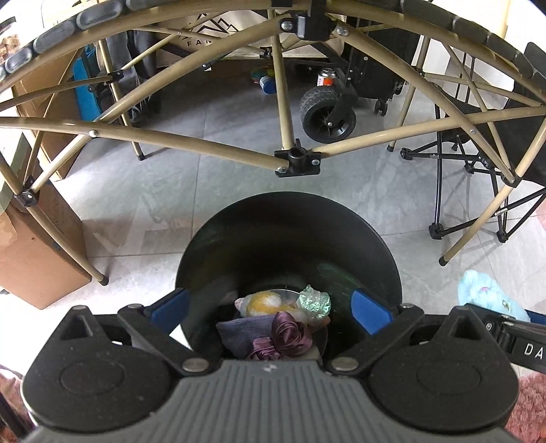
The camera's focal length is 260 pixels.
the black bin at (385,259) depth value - 249 mm.
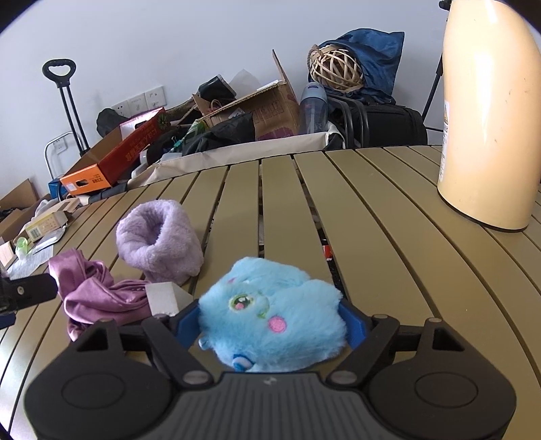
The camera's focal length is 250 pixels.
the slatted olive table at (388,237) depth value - 221 mm.
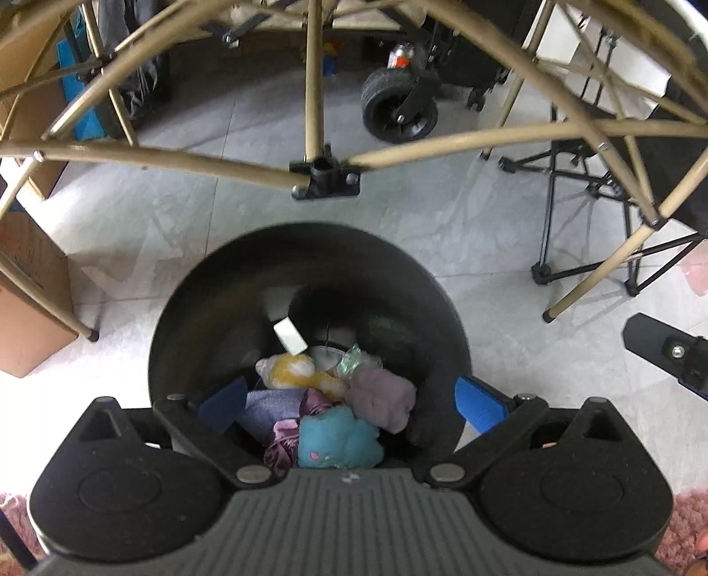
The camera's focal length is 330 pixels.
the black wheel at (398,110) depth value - 612 mm.
